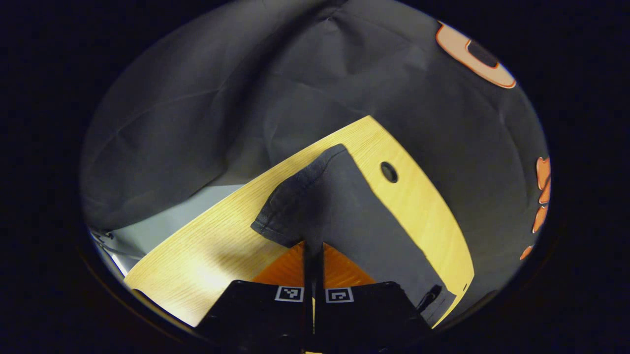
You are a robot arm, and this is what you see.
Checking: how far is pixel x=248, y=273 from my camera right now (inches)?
4.5 in from the camera.
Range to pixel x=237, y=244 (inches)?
Around 4.9 in.
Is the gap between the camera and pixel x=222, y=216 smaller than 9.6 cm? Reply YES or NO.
NO
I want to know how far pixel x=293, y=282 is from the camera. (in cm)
It's about 7.2 cm away.
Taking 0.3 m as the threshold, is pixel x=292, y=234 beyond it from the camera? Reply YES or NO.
NO
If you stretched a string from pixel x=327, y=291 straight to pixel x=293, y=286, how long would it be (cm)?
Around 1.9 cm, point to point.
